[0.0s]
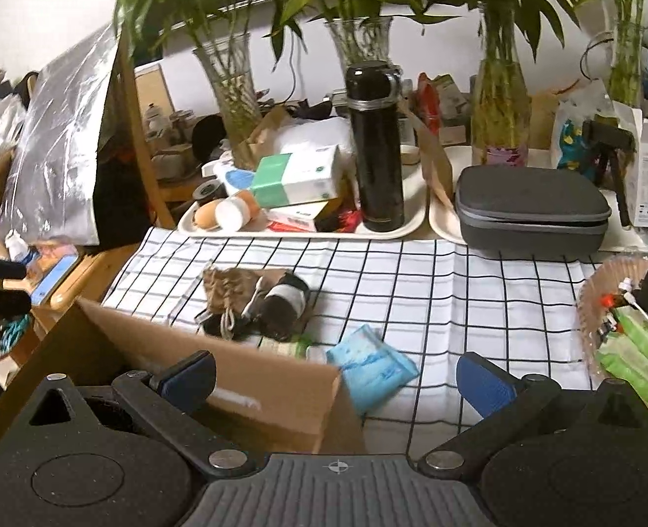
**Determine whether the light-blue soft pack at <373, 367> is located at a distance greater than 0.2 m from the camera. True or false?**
True

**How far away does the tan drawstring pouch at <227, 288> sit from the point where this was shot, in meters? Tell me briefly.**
Maybe 0.409 m.

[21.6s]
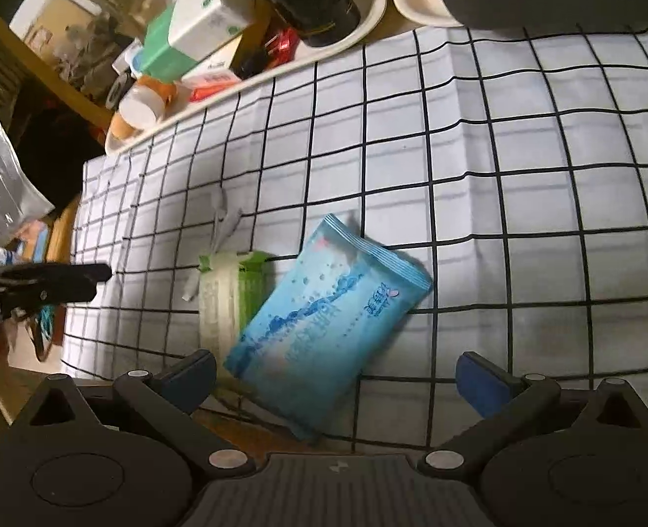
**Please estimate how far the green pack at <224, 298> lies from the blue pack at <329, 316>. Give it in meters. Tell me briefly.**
Looks like 0.085 m.

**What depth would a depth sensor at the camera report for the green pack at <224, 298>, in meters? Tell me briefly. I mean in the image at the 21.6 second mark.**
Roughly 0.256 m.

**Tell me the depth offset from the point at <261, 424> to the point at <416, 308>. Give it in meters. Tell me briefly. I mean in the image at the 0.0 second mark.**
Looks like 0.157 m.

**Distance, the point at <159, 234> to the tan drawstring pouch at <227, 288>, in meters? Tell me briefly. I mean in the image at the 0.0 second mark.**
Roughly 0.324 m in a straight line.

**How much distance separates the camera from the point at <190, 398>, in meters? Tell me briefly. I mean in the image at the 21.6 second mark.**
Approximately 0.105 m.

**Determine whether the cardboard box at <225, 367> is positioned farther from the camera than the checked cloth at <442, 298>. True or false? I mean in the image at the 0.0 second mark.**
False

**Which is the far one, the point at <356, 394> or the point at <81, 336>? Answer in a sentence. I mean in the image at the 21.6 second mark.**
The point at <81, 336> is deeper.

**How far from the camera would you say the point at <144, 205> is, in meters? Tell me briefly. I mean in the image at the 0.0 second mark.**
Roughly 0.825 m from the viewpoint.

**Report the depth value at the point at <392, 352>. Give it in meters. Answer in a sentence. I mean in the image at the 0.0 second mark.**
That's 0.371 m.

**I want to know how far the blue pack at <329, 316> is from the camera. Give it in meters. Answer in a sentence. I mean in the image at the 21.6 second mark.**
The blue pack at <329, 316> sits about 0.214 m away.

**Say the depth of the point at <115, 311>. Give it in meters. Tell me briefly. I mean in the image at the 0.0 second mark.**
Roughly 0.256 m.

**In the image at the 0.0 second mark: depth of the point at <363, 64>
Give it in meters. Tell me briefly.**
0.402 m.

